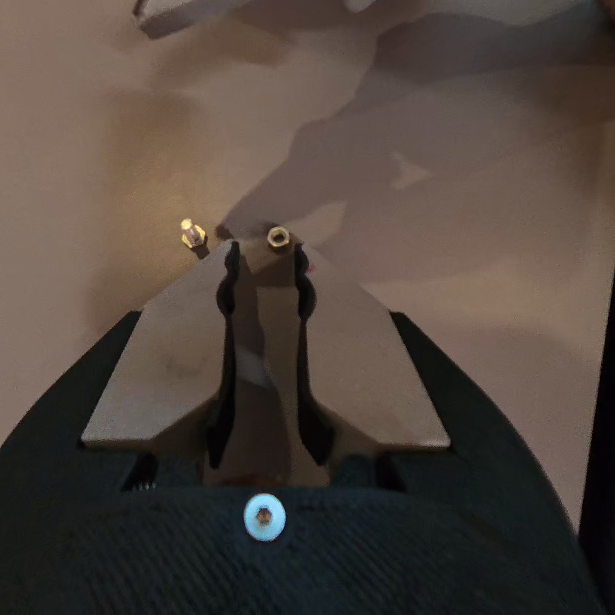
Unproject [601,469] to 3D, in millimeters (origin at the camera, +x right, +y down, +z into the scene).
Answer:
(161, 89, 225)

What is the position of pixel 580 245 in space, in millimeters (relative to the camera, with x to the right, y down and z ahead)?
(129, -31, 182)

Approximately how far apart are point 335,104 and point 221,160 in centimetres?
6.6

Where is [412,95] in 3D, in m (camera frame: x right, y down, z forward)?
(0.053, -0.112, 0.179)

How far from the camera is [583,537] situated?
226 mm

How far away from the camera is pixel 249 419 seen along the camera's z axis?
0.150 m

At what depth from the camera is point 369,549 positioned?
0.168 feet

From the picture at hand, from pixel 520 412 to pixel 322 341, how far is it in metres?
0.124

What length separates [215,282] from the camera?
103 millimetres

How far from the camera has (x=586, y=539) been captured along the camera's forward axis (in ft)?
0.737

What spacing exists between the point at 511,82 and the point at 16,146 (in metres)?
0.256

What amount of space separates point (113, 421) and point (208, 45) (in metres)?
0.190

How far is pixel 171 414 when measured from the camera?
0.220 ft

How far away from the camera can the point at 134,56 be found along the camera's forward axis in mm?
159

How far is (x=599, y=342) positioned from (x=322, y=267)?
5.66 inches

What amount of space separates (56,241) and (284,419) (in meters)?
0.130

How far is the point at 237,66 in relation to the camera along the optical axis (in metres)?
0.166

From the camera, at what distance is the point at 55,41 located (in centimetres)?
15.3
